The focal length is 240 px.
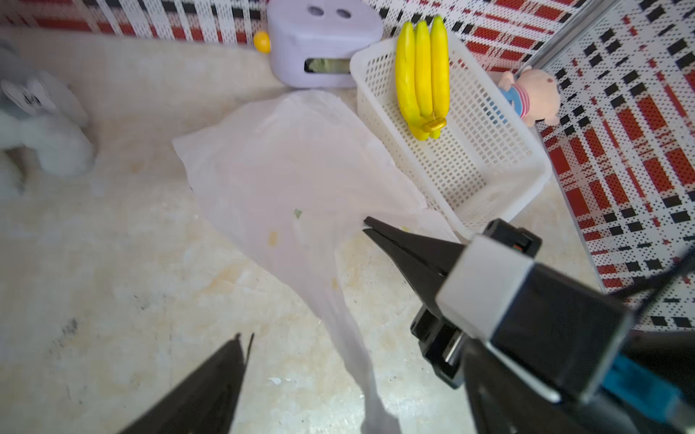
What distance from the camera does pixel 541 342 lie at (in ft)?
0.24

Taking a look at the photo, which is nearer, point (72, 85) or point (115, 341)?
point (115, 341)

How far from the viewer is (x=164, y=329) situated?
1.048 ft

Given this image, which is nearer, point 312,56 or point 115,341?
point 115,341

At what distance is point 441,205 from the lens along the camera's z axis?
0.37m

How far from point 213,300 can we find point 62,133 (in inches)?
10.69

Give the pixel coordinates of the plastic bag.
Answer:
(300, 169)

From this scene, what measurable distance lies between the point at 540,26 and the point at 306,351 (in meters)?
0.85

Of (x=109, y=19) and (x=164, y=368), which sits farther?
(x=109, y=19)

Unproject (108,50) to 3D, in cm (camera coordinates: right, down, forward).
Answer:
(-40.6, -25.8, 40.7)

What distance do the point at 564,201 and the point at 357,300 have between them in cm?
56.5

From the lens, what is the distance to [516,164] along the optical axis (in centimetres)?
49.5

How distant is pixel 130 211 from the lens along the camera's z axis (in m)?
0.35

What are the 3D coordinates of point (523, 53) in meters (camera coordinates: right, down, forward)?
(0.467, -0.408, 0.660)

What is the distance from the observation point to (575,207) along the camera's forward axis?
0.65 meters

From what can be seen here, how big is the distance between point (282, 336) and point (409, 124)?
42.1 cm

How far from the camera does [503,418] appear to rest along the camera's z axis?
0.07 m

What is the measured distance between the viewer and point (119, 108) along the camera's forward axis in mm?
385
